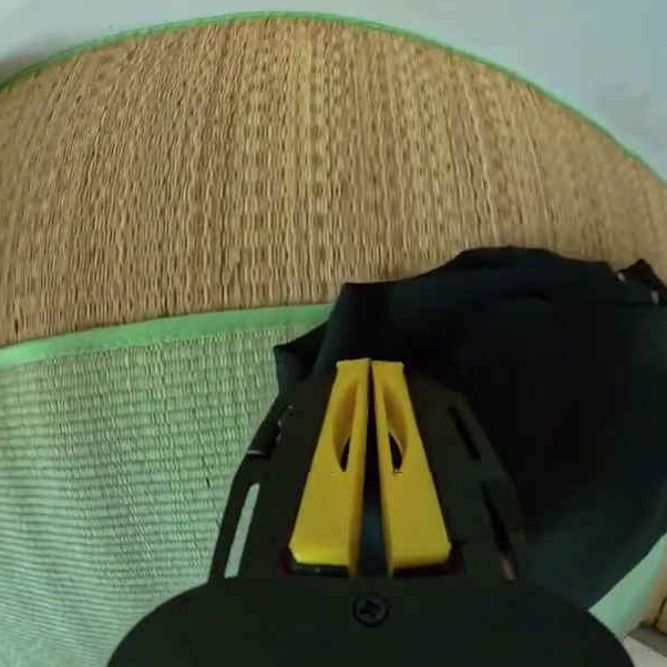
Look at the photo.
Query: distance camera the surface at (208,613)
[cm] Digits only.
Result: 4.1
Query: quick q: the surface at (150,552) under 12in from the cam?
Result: yes
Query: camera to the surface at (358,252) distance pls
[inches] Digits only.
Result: 9.1
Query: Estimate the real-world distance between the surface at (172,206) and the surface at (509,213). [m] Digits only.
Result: 0.294
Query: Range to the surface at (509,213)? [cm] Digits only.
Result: 26.7
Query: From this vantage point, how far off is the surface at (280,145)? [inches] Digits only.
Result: 8.8
